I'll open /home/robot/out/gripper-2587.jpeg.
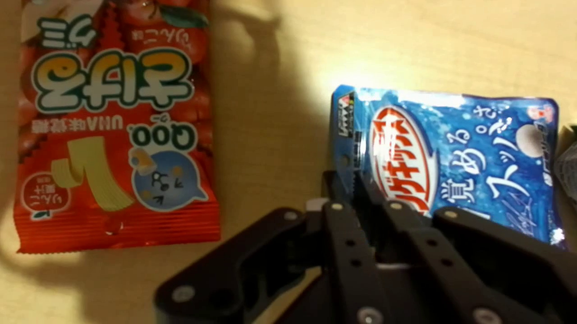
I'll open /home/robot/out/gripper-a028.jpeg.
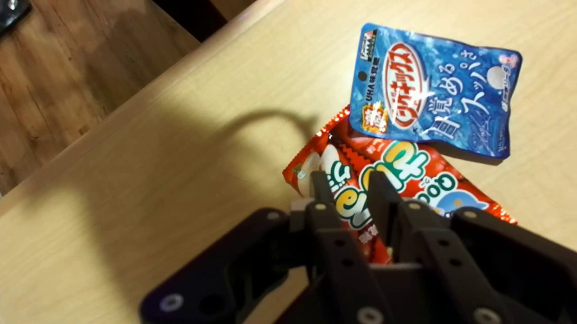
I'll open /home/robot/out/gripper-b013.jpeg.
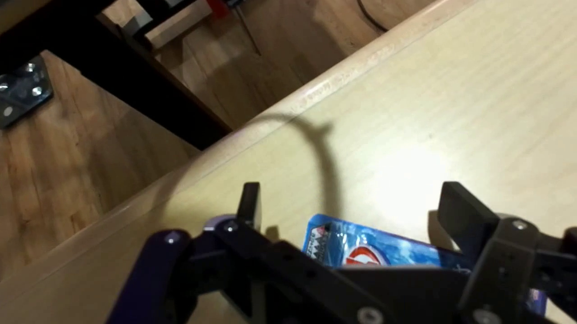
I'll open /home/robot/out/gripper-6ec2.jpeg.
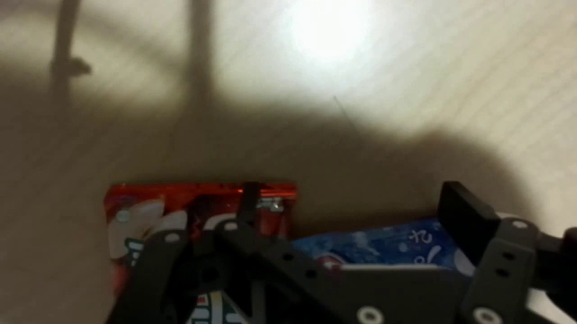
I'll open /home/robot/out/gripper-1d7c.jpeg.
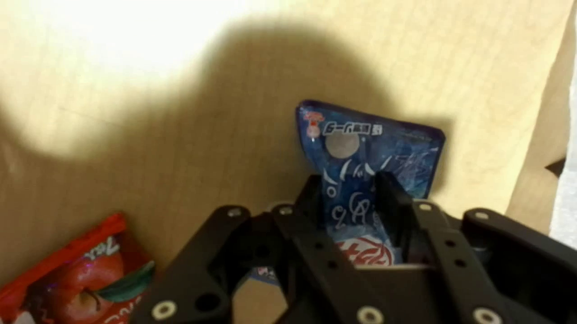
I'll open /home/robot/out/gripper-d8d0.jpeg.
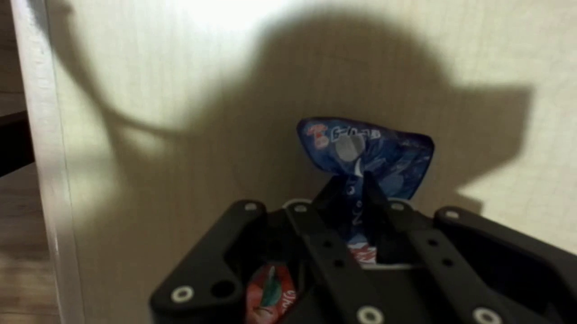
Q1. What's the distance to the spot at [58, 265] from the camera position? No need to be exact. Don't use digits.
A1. Twenty-one centimetres

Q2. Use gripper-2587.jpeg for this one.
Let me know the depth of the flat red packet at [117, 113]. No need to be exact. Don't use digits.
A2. Seventeen centimetres

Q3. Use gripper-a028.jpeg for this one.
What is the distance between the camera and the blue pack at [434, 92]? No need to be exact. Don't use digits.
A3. Twenty-four centimetres

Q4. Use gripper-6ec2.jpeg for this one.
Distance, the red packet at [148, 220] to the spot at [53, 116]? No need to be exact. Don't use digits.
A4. Eight centimetres

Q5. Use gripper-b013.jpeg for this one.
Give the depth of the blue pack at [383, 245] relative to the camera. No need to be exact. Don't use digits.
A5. Seventeen centimetres

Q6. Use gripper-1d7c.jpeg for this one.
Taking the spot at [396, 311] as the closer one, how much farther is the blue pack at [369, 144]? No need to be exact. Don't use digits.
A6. Seven centimetres

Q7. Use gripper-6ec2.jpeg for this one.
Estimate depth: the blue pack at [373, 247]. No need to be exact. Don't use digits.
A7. Seventeen centimetres

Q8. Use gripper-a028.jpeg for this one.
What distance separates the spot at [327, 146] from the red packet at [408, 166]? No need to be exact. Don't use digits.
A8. Six centimetres

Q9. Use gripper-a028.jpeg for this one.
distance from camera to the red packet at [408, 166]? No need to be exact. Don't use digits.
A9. Twenty-four centimetres

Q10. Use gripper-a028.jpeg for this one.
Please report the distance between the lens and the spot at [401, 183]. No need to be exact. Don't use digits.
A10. Twenty-four centimetres

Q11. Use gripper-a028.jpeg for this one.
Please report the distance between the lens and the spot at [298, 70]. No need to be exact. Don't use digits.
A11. Twenty-nine centimetres

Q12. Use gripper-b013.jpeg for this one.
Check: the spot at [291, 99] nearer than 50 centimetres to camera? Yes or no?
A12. Yes

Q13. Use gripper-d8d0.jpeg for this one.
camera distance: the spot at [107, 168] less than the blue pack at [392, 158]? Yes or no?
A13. No

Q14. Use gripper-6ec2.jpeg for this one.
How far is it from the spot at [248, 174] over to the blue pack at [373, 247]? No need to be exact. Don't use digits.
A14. Eight centimetres

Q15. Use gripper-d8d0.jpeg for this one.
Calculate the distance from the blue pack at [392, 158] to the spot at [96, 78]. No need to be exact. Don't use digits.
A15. Sixteen centimetres

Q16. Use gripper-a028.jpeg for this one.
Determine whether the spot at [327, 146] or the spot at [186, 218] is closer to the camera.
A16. The spot at [327, 146]

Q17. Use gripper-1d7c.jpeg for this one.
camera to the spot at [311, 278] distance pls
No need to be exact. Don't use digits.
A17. Nine centimetres

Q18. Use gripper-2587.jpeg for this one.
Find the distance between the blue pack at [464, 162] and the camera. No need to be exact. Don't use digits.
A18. Sixteen centimetres

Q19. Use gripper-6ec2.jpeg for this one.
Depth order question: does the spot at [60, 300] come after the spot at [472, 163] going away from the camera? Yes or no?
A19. Yes

